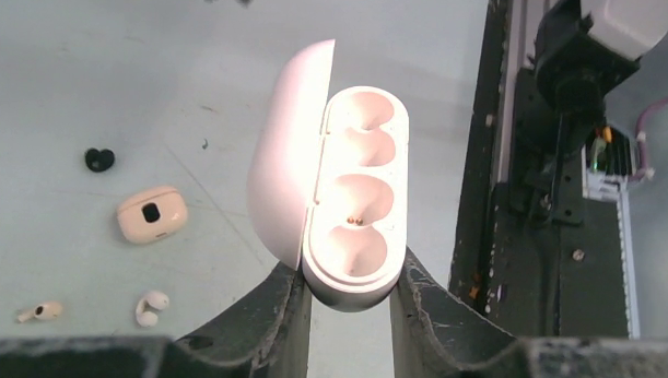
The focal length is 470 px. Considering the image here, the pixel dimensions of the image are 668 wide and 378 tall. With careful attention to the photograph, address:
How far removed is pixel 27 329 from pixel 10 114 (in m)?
0.229

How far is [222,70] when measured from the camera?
52.3cm

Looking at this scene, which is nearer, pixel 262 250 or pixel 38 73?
pixel 262 250

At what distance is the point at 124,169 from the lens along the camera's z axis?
0.447m

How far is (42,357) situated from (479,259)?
1.368 feet

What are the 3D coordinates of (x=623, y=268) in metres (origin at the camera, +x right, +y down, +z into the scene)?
(0.258, 0.071, 0.399)

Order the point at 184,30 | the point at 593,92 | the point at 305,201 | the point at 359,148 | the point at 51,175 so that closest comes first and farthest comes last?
the point at 305,201
the point at 359,148
the point at 593,92
the point at 51,175
the point at 184,30

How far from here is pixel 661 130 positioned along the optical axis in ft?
1.620

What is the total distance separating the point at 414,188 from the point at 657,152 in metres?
0.271

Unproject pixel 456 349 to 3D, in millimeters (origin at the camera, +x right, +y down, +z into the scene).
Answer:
(19, 25, 71)

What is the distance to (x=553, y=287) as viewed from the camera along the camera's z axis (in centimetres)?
38.8

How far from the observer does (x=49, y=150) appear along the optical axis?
0.456m

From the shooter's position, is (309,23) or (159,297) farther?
(309,23)

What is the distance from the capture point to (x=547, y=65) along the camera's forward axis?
375 millimetres

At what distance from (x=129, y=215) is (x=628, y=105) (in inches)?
20.81

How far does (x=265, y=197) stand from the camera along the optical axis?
4.05 inches

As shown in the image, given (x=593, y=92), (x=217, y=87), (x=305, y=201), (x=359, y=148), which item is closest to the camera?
(x=305, y=201)

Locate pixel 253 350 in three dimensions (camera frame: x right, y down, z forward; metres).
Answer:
(-0.012, 0.025, 0.072)

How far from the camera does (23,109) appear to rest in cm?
48.2

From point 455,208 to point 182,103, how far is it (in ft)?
0.969

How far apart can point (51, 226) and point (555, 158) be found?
0.458 m

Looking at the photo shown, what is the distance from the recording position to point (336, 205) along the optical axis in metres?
0.117

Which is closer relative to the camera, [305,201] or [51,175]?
[305,201]
